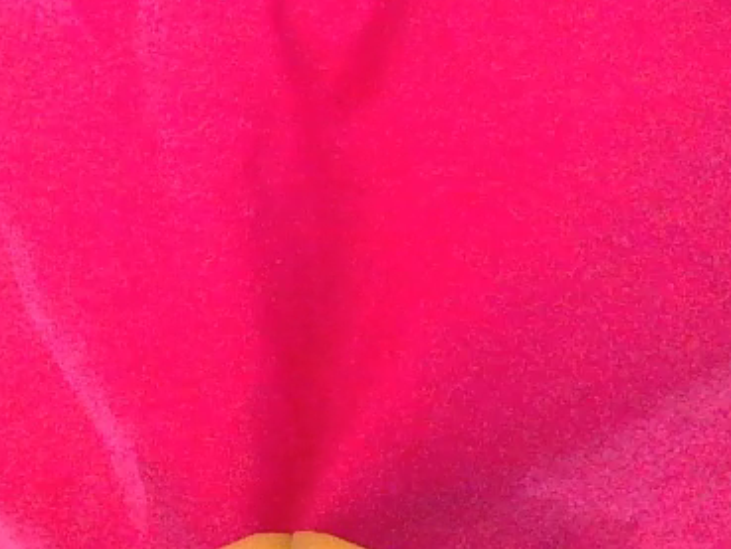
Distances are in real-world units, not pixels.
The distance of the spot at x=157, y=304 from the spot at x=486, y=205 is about 8.9 cm.
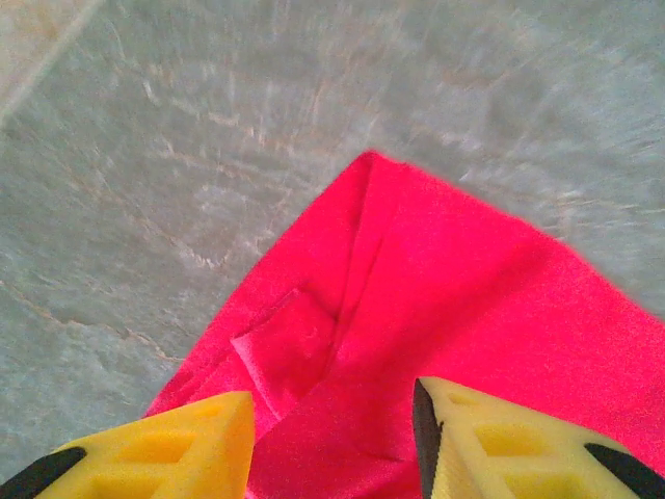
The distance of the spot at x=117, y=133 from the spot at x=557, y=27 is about 20.0 cm.
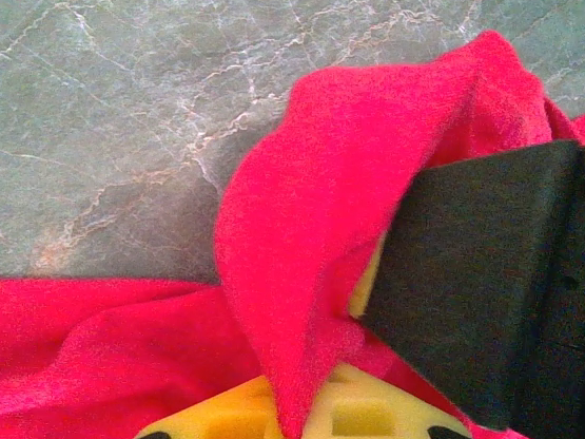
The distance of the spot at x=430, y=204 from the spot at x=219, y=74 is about 10.5 cm.
